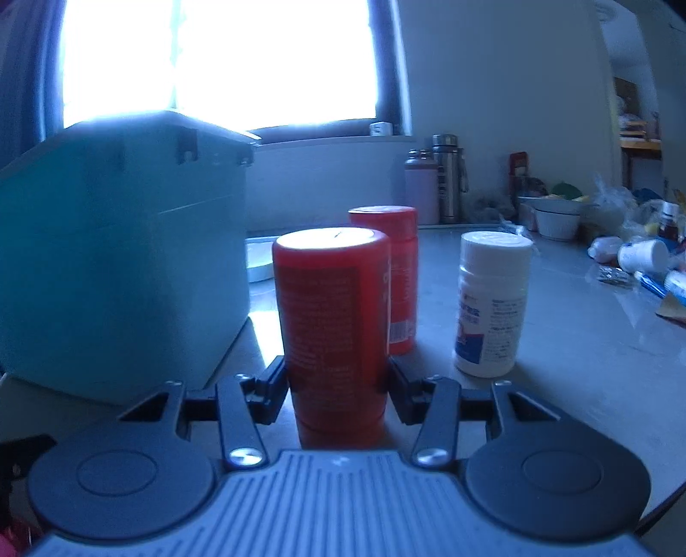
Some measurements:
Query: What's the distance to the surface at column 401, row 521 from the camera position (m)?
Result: About 0.039 metres.
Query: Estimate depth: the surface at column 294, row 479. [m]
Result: About 0.049 metres.
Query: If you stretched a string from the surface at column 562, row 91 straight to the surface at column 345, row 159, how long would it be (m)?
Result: About 0.773 metres.
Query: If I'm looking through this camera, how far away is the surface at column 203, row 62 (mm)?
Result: About 827 millimetres.
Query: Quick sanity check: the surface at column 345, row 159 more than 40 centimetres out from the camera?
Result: Yes.
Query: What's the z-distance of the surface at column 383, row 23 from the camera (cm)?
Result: About 77.6 centimetres.
